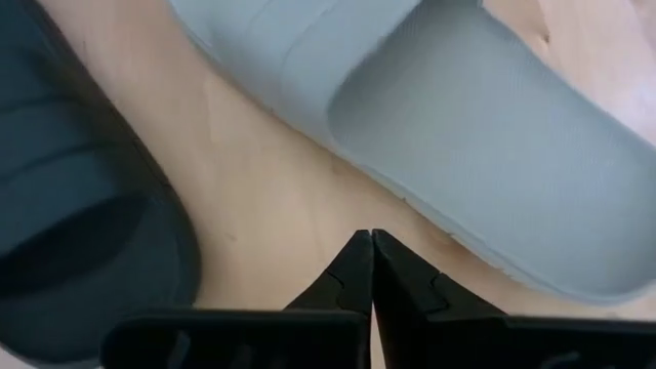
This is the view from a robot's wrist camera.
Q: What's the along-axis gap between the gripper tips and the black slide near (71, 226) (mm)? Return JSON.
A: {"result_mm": 17}
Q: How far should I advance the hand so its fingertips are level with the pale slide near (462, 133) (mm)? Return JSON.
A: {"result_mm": 77}
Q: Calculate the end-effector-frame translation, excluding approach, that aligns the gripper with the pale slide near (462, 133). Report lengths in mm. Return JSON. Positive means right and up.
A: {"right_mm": 59, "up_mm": 23}
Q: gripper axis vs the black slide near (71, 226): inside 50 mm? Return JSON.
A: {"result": false}
